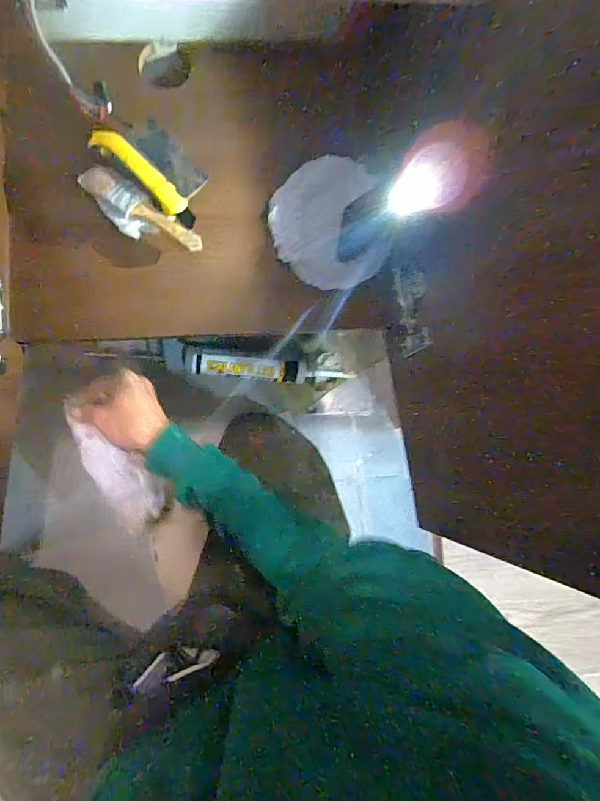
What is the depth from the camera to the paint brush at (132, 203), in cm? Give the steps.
Edges: (89, 168), (195, 252)
True span parallel to the image plane ~ 17.1 cm
Apparent span = sqrt((195 - 89)**2 + (252 - 168)**2) = 135 px
Focal length ~ 430 px
Distance from the camera = focal length * true span / apparent span = 430 * 17.1 / 135 = 54.5 cm
